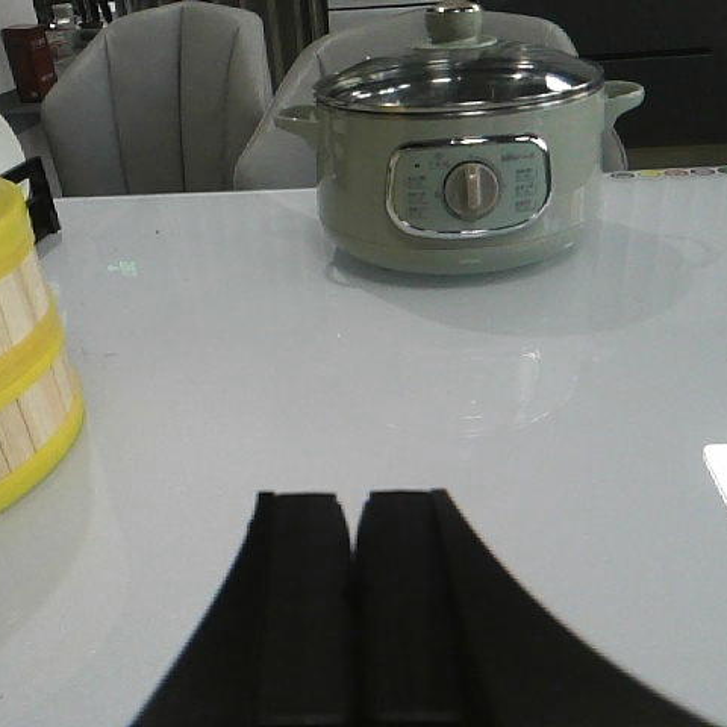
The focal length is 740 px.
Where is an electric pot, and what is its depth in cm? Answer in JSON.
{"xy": [459, 147], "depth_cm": 53.3}
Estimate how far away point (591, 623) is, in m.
0.304
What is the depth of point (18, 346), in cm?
39.5
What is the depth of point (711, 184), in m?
0.778
